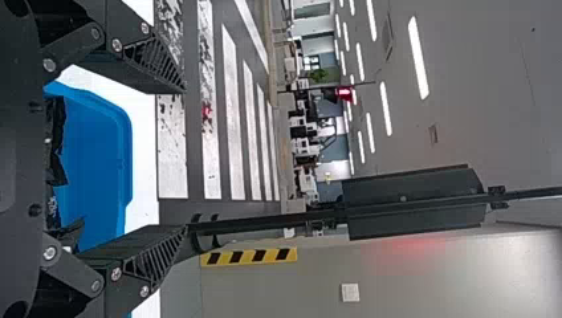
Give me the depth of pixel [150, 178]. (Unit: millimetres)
approximately 543 mm
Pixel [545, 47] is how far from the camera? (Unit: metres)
approximately 2.003 m
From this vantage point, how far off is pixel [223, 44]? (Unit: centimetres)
approximately 358.6 cm
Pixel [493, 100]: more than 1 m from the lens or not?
yes
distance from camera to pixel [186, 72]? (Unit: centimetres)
approximately 245.2 cm
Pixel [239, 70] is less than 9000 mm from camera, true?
yes
